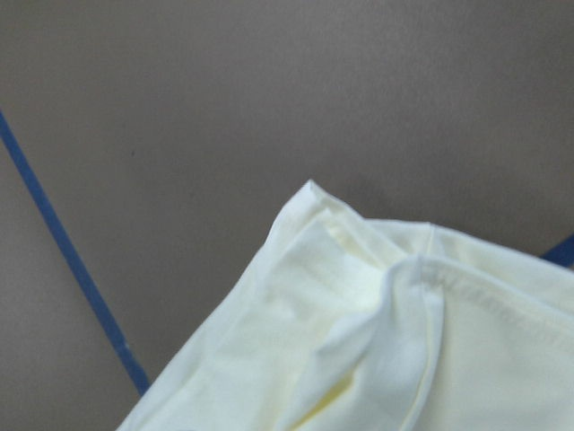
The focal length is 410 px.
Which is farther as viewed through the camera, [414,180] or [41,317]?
[41,317]

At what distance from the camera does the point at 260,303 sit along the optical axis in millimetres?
210

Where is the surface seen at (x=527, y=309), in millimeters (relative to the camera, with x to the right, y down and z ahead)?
(98, 39, 170)

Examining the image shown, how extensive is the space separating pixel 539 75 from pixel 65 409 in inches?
12.66

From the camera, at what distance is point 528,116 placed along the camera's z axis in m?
0.188

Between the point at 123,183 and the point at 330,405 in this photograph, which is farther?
the point at 123,183

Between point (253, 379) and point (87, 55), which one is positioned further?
point (87, 55)

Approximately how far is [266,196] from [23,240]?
17.9cm

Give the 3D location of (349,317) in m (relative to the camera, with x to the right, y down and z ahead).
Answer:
(0.027, 0.046, 0.186)

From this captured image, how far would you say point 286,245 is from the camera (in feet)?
0.671

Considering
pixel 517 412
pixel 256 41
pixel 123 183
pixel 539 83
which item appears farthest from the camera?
pixel 123 183

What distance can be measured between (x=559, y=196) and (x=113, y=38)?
273 mm

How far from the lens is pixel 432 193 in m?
0.199

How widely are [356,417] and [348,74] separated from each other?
0.545ft

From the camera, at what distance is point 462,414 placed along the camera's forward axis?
0.564 ft

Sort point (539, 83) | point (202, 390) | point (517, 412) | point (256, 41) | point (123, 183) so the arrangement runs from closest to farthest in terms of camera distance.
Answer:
point (517, 412)
point (539, 83)
point (202, 390)
point (256, 41)
point (123, 183)

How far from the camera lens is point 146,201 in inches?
9.93

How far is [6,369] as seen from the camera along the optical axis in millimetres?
277

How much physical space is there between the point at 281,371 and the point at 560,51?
7.72 inches

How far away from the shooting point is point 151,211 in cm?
25.0

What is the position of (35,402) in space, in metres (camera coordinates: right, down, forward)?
(-0.163, 0.121, 0.266)

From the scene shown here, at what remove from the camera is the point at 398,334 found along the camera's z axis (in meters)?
0.182
